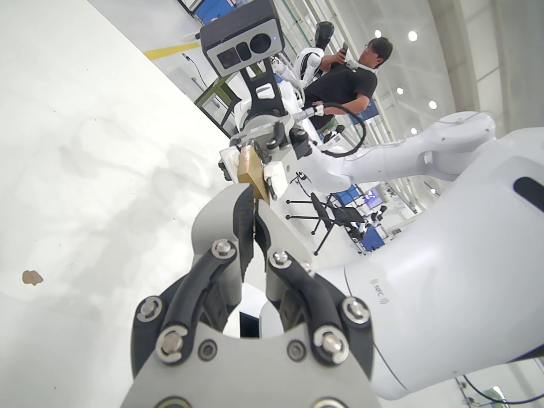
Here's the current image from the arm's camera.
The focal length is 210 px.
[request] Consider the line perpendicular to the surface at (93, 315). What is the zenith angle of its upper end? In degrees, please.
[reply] 0
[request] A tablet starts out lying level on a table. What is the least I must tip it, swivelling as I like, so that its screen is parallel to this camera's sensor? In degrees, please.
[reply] 71
